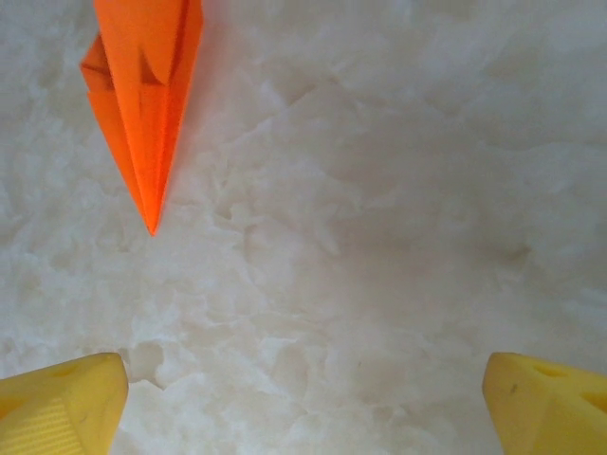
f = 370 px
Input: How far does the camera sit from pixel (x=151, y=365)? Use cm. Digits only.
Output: 23.1
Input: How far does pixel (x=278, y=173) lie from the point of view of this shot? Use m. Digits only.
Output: 0.213
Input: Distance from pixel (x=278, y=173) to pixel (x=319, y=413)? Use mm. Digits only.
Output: 128
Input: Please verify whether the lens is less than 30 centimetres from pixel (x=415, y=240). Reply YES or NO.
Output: YES
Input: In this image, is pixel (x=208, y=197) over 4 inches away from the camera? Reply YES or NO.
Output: YES
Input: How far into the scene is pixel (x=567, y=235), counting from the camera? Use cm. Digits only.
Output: 15.0
